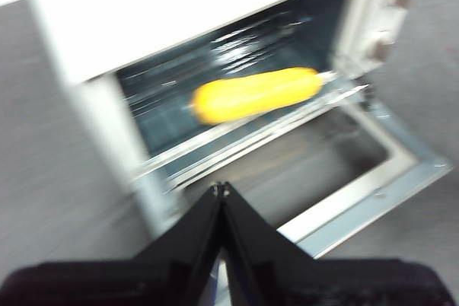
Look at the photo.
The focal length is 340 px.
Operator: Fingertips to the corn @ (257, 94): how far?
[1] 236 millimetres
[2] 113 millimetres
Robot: 1
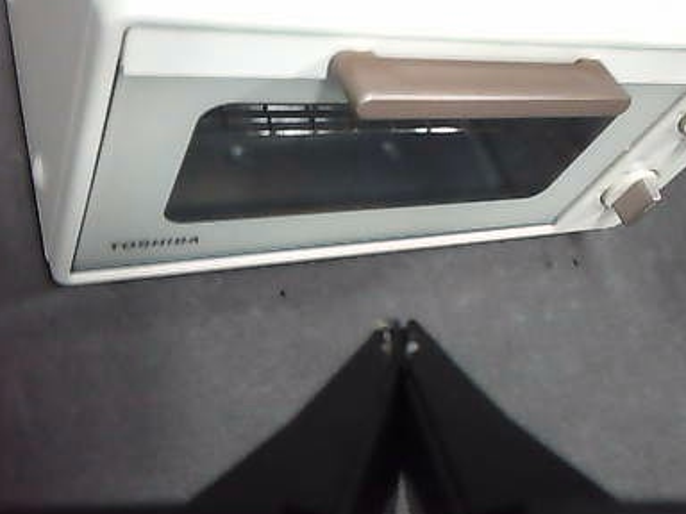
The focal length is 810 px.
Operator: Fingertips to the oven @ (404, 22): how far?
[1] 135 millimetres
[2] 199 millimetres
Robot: 2
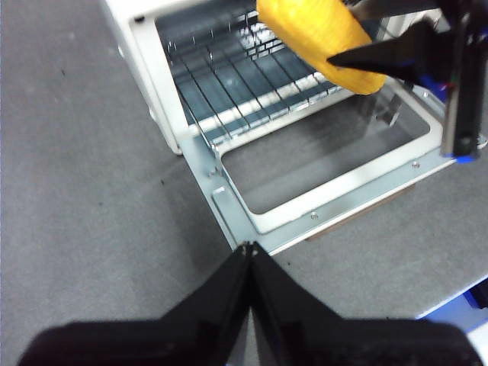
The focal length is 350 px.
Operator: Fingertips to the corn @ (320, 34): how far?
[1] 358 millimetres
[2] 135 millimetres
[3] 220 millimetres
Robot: 3
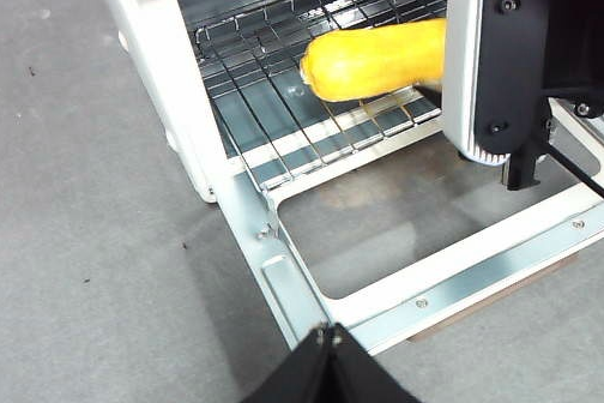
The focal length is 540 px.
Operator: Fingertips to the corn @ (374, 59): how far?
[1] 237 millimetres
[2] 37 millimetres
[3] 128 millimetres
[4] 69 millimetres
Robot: 1
